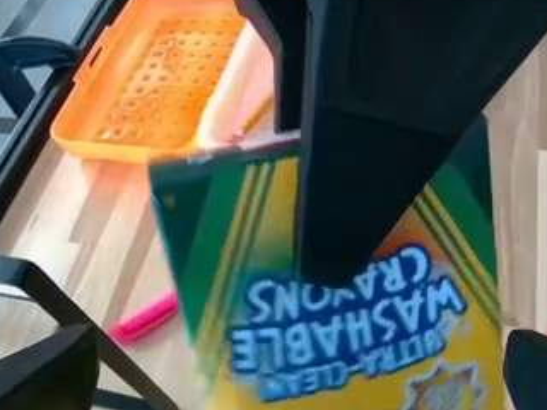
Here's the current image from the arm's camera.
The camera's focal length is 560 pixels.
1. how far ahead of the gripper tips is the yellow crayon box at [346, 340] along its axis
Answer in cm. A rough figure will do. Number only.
1
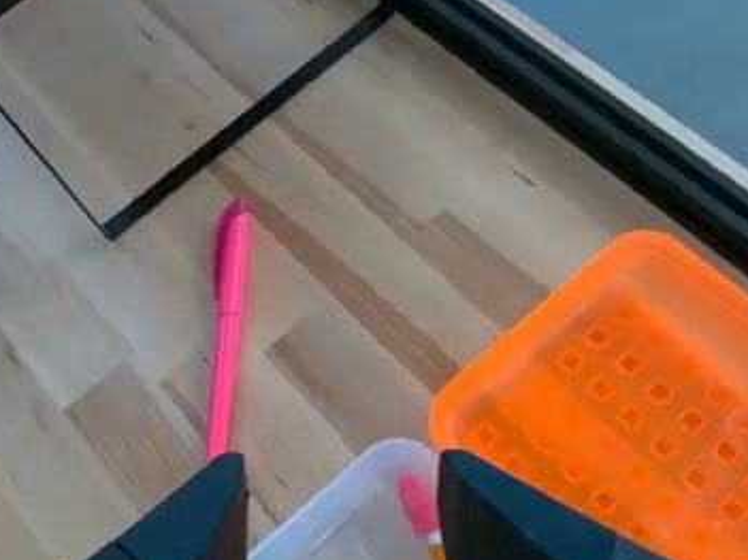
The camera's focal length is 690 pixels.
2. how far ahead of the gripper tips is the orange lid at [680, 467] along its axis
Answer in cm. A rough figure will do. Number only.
16
